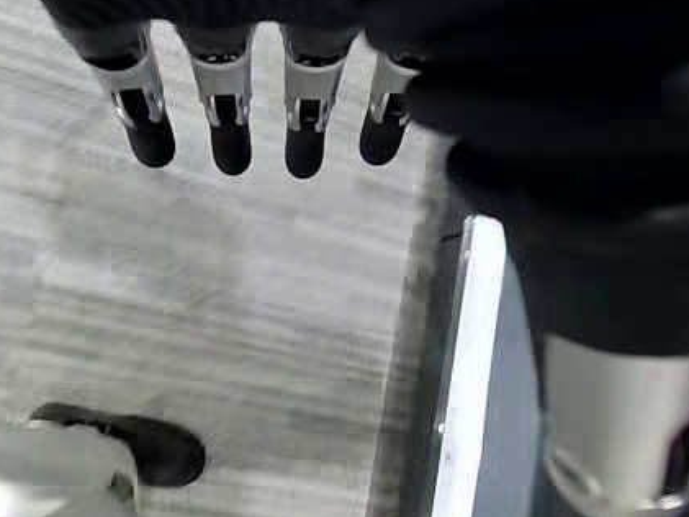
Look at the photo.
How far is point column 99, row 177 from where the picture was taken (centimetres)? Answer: 57.6 cm
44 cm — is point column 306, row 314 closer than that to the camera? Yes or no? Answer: No
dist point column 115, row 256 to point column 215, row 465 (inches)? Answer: 10.7 in
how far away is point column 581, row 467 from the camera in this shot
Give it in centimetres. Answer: 6.3 cm
